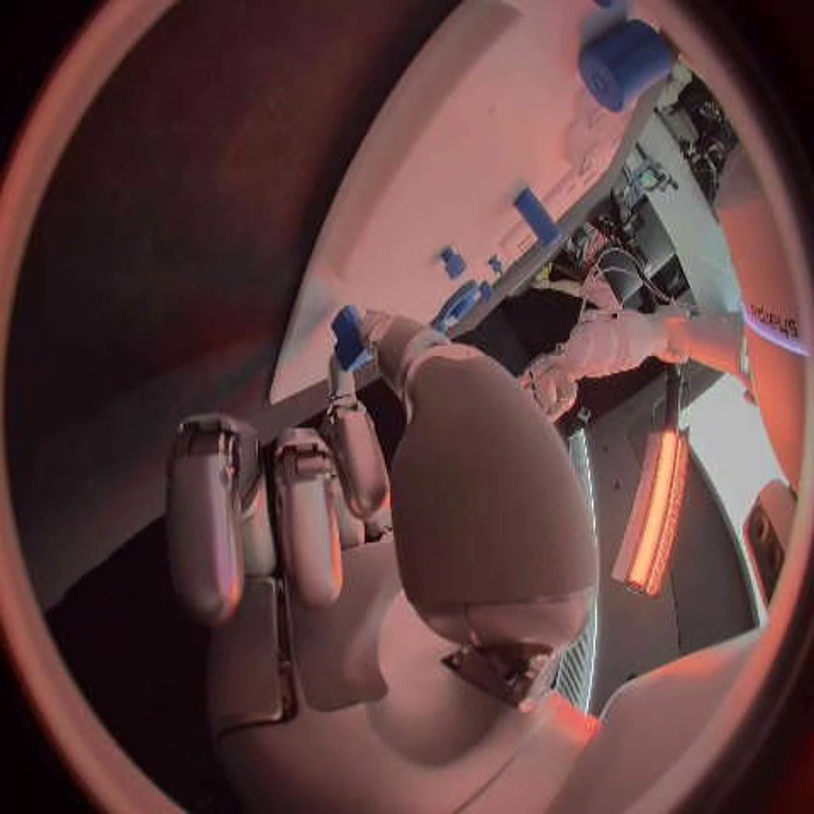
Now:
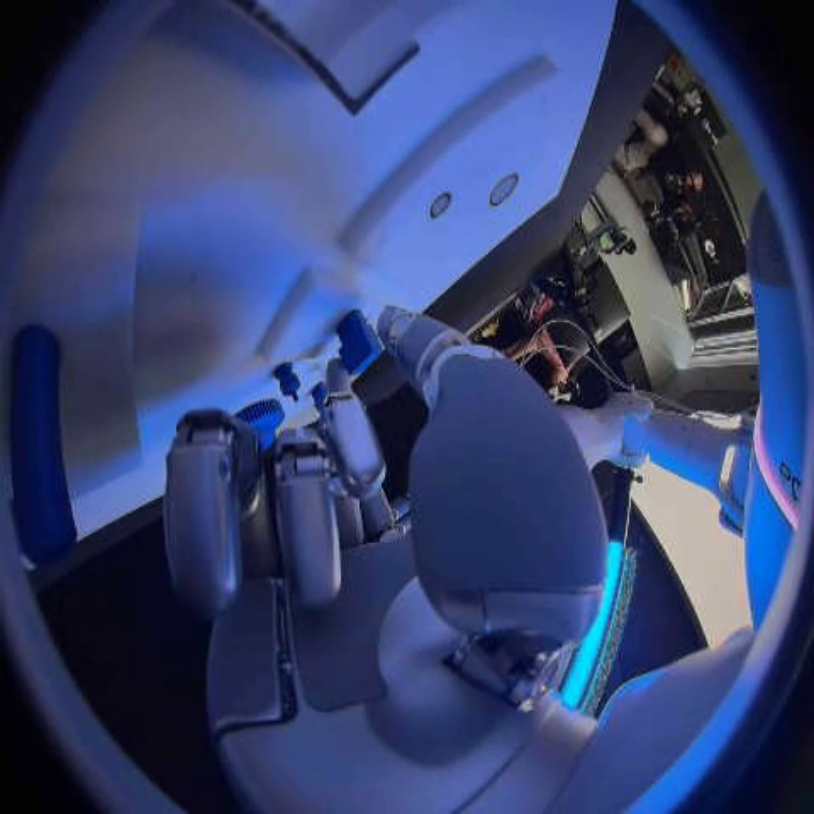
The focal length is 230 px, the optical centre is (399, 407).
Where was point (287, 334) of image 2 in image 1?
[517, 235]
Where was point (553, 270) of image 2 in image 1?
[602, 211]
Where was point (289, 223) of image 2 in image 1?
[542, 192]
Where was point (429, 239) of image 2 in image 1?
[561, 201]
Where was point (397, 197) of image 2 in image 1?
[563, 187]
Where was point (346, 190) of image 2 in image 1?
[554, 185]
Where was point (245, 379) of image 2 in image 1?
[486, 257]
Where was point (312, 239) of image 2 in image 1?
[540, 199]
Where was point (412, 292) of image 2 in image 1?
hidden
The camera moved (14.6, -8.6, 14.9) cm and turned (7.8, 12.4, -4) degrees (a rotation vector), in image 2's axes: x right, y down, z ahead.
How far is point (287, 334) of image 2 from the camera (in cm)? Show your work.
Same point in image 1: (517, 235)
Lens distortion: too large to triangulate
Depth by eye ≈ 10.3 cm
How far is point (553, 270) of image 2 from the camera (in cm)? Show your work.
Same point in image 1: (602, 211)
Lens distortion: too large to triangulate
Depth by eye ≈ 45.9 cm
